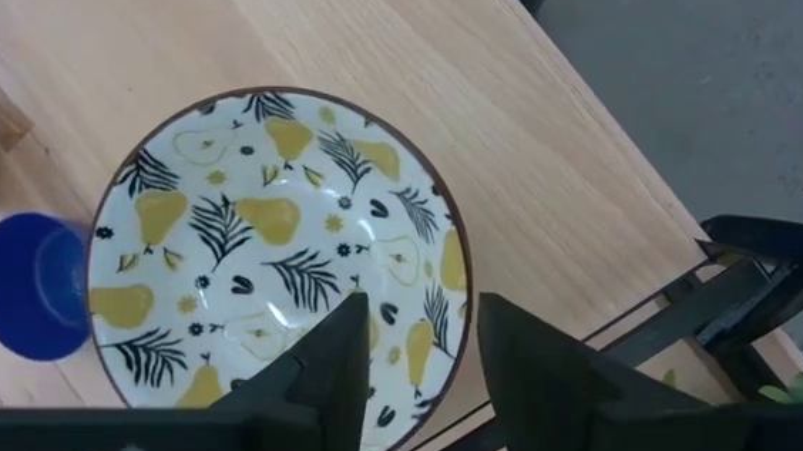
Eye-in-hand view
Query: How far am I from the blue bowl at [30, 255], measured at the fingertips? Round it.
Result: The blue bowl at [30, 255] is 42 centimeters away.
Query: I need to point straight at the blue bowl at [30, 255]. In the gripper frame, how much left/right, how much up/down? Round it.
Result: The gripper should go 31 centimeters left and 10 centimeters down.
